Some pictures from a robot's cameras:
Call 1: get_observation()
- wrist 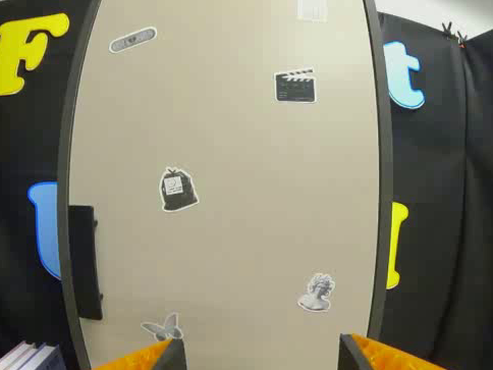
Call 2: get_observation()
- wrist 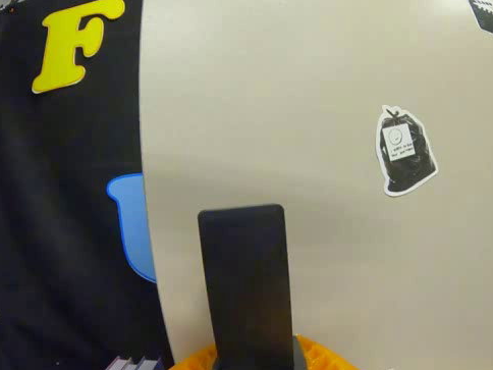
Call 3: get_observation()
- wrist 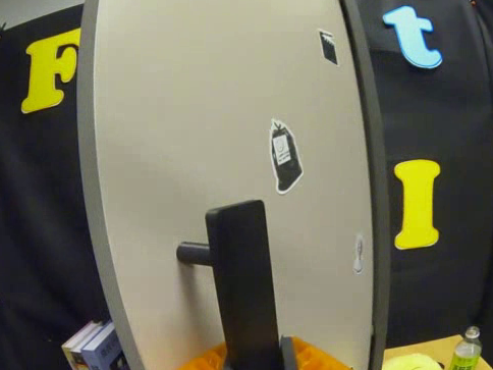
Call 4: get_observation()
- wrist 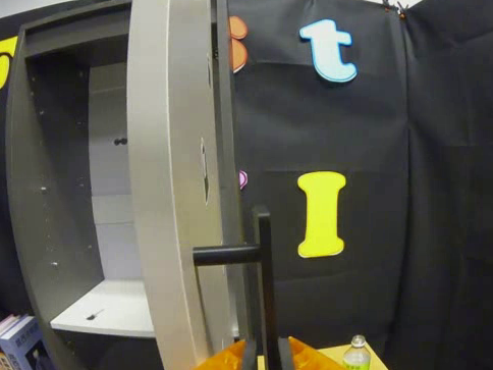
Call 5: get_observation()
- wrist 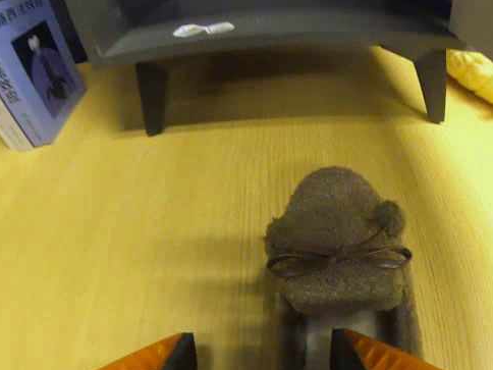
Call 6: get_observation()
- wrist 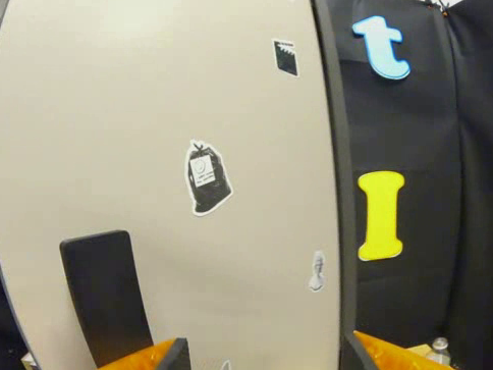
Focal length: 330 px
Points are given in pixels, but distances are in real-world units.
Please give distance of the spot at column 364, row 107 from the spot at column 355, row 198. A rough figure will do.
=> 34 cm
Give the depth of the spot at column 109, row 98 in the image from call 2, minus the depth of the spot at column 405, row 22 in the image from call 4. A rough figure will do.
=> 28 cm
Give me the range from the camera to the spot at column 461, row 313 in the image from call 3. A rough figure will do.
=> 37 cm
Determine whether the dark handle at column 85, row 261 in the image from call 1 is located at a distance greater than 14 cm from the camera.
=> Yes
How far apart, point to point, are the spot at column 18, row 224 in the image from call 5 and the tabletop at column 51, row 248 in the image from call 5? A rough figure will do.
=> 3 cm
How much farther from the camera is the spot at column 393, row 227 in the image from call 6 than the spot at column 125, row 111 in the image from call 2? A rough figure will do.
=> 32 cm
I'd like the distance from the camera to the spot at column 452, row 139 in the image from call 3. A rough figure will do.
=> 36 cm
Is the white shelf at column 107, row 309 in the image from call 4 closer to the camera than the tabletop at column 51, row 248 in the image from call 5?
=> No
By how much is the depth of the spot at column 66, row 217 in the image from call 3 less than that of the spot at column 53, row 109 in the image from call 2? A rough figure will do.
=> 35 cm
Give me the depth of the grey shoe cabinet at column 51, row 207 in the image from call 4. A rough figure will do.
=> 21 cm
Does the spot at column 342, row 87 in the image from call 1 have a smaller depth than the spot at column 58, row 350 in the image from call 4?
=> No
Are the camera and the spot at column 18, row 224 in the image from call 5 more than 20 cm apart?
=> No
